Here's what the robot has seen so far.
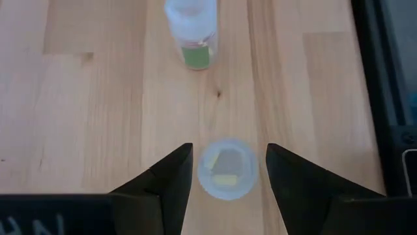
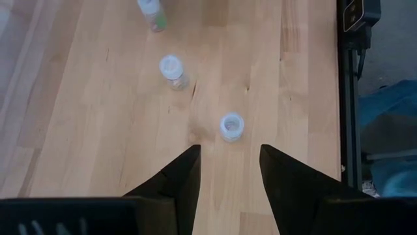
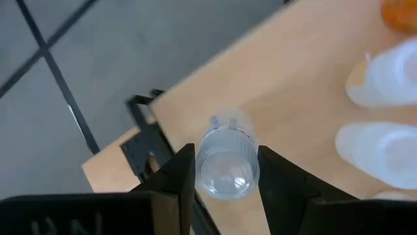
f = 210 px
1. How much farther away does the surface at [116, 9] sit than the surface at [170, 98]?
roughly 1.042 m
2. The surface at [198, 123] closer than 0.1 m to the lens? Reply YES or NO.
NO
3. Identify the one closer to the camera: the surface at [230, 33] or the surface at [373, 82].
the surface at [373, 82]
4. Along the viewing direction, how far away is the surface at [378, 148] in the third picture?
roughly 0.108 m
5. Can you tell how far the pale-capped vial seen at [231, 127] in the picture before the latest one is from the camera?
roughly 0.287 m
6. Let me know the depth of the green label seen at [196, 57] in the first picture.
roughly 0.160 m
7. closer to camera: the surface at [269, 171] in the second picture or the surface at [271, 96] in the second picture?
the surface at [269, 171] in the second picture
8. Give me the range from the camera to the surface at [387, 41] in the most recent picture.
roughly 0.151 m
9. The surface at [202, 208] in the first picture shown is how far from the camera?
roughly 0.161 m
